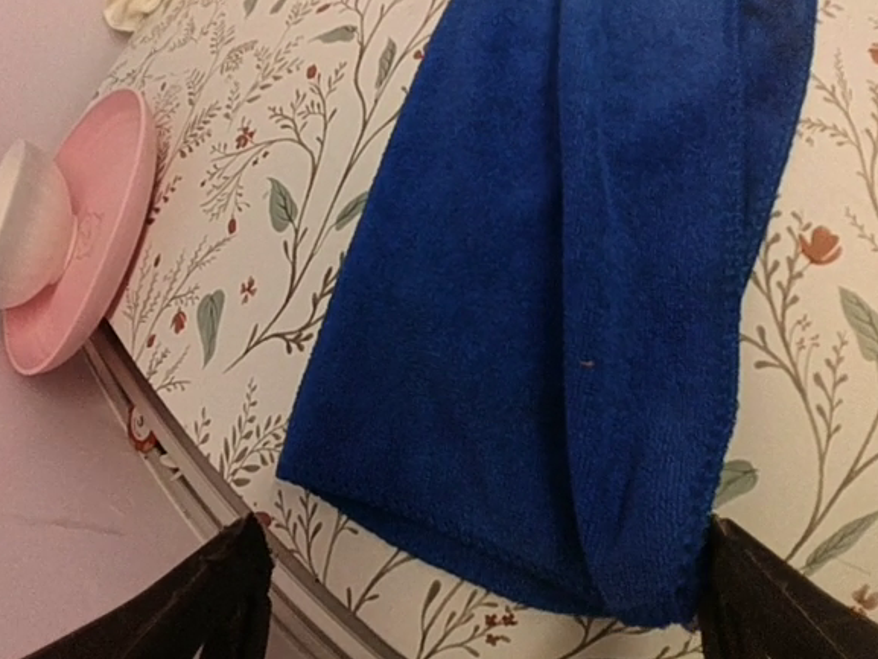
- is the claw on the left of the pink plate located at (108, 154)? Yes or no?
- No.
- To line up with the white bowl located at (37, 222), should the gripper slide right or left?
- Left.
